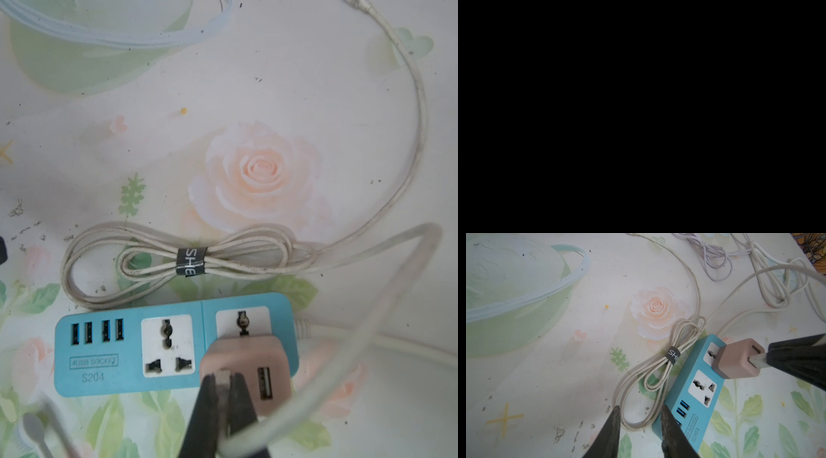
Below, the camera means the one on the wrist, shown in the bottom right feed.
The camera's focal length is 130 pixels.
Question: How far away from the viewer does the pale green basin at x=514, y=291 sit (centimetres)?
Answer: 18.3 cm

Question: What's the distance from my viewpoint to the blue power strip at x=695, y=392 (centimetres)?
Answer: 16.5 cm

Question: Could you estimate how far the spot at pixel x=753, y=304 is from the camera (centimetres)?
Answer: 28.7 cm

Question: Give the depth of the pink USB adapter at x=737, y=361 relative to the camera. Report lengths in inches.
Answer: 5.8 in

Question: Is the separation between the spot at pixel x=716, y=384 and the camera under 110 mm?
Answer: no

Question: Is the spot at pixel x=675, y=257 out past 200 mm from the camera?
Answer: yes

